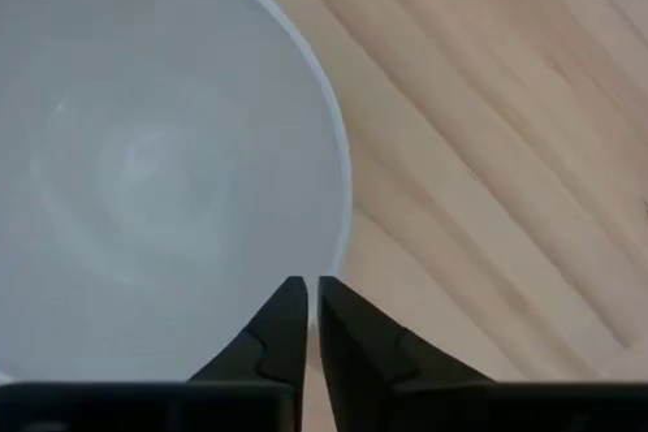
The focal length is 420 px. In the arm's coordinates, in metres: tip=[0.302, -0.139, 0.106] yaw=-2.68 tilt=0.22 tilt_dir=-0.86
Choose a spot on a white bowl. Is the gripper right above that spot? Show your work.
White bowl: at (107, 158)
Going straight down, the gripper lands at: (314, 261)
Gap right in the picture ~ -0.095 m
Gap up in the picture ~ 0.034 m
Picture right, in the arm's axes = (cos(yaw), sin(yaw)) = (cos(-2.68), sin(-2.68)) = (-0.895, -0.445)
Picture up, in the arm's axes = (-sin(yaw), cos(yaw)) = (0.445, -0.895)
Move = gap right * picture right + gap up * picture up = -0.095 * (-0.895, -0.445) + 0.034 * (0.445, -0.895) = (0.100, 0.012) m
Goal = tip + move = (0.302, -0.139) + (0.100, 0.012) = (0.402, -0.127) m
Distance to move = sqrt(0.100**2 + 0.012**2) = 0.101 m
Lined up (within 0.02 m)? 0.101 >= 0.02, so no
